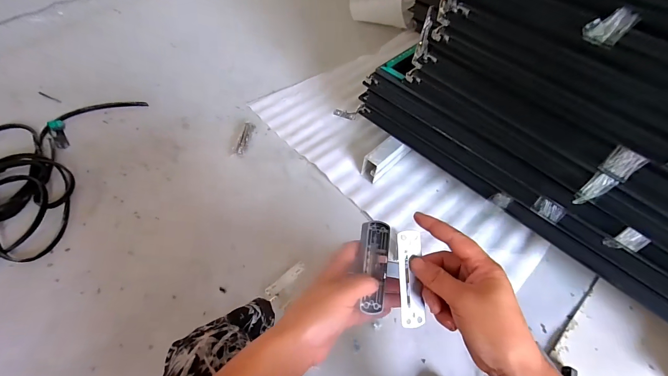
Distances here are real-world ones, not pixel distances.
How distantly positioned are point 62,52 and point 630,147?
6.790 ft

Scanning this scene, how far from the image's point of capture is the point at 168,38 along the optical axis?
154.6 centimetres

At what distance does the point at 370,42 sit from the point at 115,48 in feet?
4.172

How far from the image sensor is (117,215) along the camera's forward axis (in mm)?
933

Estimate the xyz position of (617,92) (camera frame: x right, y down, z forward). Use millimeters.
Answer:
(557, -187, 626)

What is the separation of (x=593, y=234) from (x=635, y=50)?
422 mm

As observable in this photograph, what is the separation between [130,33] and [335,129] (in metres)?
1.211

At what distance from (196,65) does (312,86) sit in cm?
66.1

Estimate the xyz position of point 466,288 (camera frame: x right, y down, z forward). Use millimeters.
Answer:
(114, 87, 269)

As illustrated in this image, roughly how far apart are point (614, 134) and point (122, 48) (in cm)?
186.5

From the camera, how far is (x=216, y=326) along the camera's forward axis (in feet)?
1.089

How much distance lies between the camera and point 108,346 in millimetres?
744

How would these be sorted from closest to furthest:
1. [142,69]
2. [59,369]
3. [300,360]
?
[300,360] → [59,369] → [142,69]

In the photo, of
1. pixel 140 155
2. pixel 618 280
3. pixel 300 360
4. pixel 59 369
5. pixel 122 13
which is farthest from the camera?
pixel 122 13

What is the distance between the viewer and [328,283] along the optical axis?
298 mm

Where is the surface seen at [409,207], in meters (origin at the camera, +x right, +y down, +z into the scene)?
(0.249, 0.063, 1.026)

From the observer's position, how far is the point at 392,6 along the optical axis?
1.648 metres

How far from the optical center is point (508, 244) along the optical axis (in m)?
0.981

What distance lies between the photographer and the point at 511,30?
710mm

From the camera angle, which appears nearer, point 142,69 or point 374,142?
point 374,142

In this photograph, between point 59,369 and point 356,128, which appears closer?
point 59,369

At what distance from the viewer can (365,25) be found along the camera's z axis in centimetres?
168.4

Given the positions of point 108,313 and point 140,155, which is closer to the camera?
point 108,313
